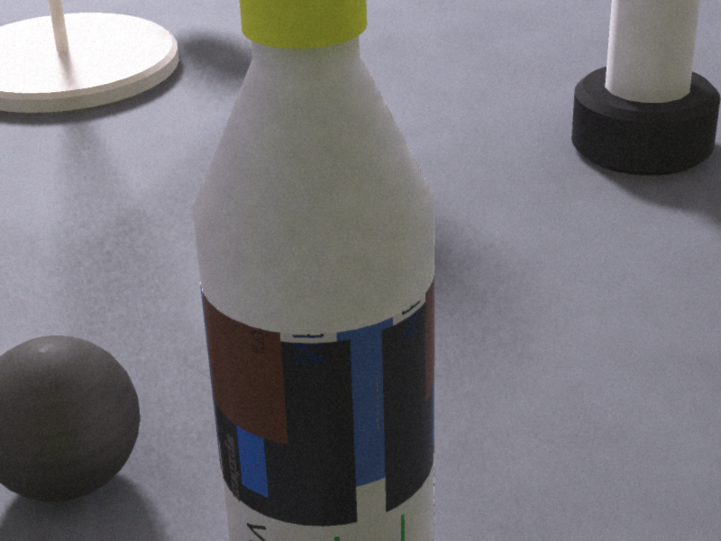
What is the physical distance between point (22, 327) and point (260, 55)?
276mm

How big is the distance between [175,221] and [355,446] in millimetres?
304

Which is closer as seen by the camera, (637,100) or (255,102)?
(255,102)

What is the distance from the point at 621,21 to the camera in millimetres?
616

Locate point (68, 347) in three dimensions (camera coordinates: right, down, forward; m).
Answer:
(-0.098, 0.026, 0.417)

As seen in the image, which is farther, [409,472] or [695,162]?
[695,162]

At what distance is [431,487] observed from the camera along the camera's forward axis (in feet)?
1.183

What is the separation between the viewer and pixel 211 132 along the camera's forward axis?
69.5 cm

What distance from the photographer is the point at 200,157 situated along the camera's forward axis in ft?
2.192

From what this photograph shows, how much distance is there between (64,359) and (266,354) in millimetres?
124

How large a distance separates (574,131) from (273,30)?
0.394m

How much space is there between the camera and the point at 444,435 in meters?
0.460

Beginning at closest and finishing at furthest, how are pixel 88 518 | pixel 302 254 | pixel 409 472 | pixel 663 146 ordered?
pixel 302 254 → pixel 409 472 → pixel 88 518 → pixel 663 146

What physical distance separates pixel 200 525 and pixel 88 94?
366 millimetres

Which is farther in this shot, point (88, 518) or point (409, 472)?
point (88, 518)

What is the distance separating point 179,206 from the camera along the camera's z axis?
2.034ft

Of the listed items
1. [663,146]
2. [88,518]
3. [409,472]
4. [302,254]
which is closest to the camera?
[302,254]

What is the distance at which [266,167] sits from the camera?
0.968ft

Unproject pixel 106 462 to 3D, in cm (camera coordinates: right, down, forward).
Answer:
(-8.4, 6.4, 41.4)

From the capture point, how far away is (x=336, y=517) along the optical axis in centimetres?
33.7

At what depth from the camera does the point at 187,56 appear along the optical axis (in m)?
0.796

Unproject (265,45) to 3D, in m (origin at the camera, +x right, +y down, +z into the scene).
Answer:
(-0.022, -0.052, 0.287)

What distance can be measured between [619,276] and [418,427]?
239mm
